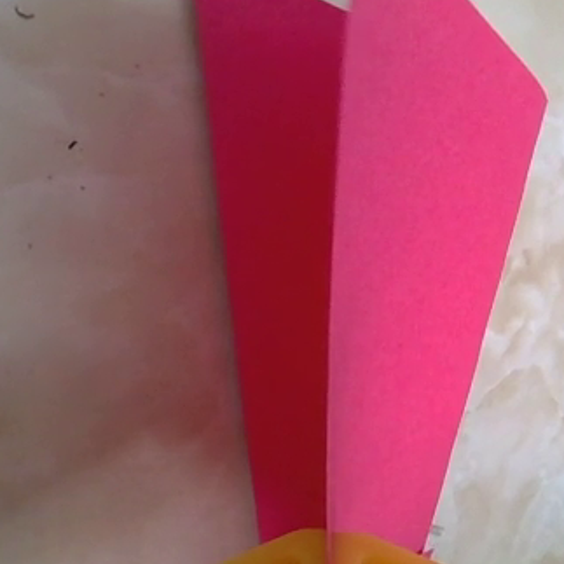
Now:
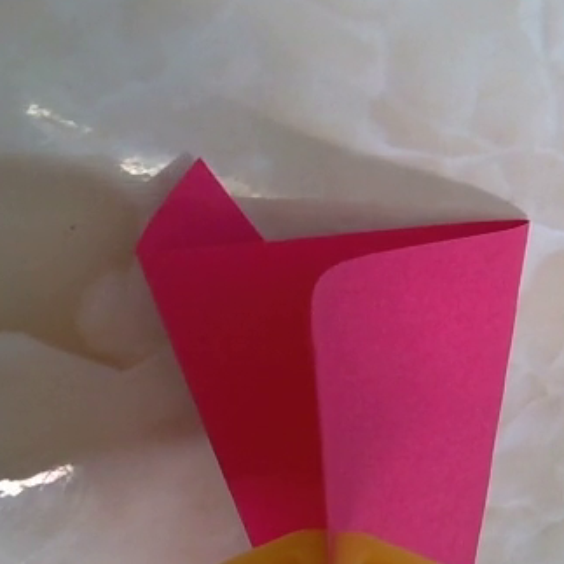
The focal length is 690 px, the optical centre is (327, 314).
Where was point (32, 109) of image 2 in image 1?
out of view
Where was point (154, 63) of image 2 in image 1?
out of view
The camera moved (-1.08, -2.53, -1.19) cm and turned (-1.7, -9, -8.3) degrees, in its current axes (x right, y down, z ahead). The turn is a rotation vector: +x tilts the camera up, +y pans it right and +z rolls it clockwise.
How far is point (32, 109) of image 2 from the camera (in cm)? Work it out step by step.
Same point in image 1: out of view, so can't triangulate
Estimated depth ≈ 8.3 cm
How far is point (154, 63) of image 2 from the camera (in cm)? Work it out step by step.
Same point in image 1: out of view, so can't triangulate
Estimated depth ≈ 8.8 cm
